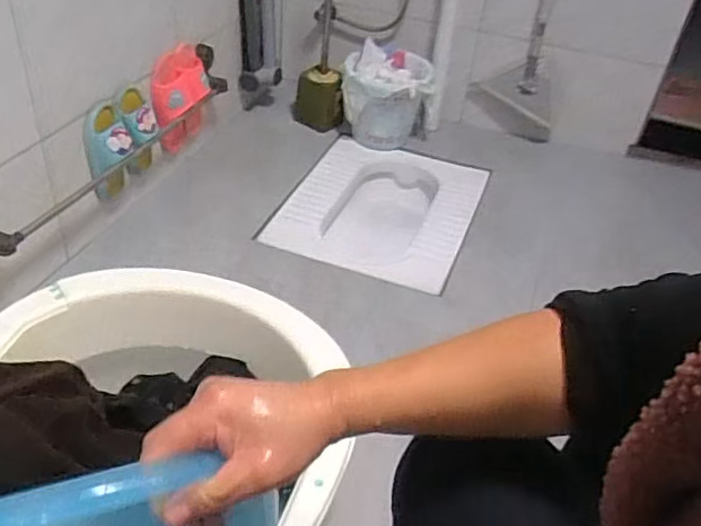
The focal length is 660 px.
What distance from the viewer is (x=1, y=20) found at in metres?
1.026

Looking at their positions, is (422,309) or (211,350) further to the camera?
(422,309)

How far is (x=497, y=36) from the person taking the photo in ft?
5.851

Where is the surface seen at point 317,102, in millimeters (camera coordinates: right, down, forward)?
(-91, -445, 1821)

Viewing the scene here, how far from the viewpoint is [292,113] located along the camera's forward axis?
1.915m

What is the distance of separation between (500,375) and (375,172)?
1387 millimetres

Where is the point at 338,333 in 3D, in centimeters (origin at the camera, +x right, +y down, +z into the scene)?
(-2.4, 13.8, 128.4)

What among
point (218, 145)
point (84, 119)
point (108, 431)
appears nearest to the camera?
point (108, 431)

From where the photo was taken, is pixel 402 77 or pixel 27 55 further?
pixel 402 77

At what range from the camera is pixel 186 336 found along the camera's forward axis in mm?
1005

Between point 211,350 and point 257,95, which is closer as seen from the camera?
point 211,350

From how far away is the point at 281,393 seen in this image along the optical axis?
1.355 feet

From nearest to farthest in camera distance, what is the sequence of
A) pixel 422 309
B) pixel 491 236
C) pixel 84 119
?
pixel 84 119 < pixel 422 309 < pixel 491 236

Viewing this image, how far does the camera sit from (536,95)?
1793 mm

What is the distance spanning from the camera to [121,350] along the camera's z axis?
974 mm

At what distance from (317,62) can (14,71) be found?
1.006 meters

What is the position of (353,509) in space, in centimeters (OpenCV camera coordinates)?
(0.5, 34.1, 91.1)

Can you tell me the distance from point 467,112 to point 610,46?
0.405 m

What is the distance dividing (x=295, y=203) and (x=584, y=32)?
868mm

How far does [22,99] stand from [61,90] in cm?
9.2

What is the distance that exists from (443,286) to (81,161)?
29.71 inches

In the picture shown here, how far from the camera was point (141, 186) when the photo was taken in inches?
56.70

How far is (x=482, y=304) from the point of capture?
136.5cm
